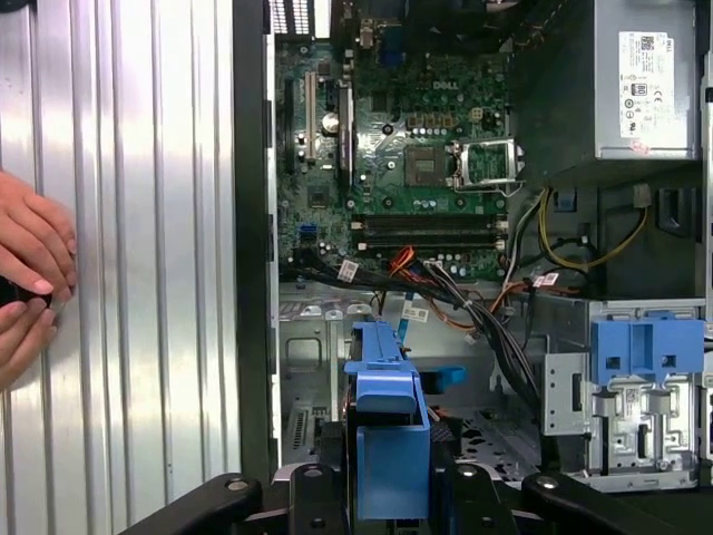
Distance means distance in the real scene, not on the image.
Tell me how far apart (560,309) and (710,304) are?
0.336 feet

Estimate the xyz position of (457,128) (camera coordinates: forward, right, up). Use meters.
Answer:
(0.457, 0.107, 0.149)

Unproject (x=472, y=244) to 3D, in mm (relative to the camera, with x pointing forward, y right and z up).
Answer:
(453, 122, 28)

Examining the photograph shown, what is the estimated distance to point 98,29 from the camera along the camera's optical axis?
1.465 ft

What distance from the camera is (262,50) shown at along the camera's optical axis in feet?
0.942

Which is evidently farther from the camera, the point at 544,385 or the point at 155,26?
the point at 155,26

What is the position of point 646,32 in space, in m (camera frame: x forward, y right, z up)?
(0.327, 0.219, 0.179)

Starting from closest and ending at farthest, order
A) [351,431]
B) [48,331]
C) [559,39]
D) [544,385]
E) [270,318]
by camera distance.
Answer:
[351,431]
[270,318]
[544,385]
[559,39]
[48,331]

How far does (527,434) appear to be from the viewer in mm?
425

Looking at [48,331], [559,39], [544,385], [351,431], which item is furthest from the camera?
[48,331]

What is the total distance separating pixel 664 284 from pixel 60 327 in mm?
582

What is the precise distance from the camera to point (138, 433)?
45.9 cm

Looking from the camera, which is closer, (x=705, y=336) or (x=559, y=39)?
(x=705, y=336)

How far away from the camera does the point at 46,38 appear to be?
44.4 cm

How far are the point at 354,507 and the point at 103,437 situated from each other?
1.419 ft

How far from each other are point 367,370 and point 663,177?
36.6 centimetres

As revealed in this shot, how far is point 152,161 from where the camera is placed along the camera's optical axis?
1.488 feet

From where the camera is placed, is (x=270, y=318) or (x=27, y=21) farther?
(x=27, y=21)

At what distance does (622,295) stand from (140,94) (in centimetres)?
53.0

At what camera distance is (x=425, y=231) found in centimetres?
45.1

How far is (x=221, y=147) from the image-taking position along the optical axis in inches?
18.00

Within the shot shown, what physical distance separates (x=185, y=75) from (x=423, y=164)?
263 mm

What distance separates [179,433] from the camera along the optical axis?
462mm
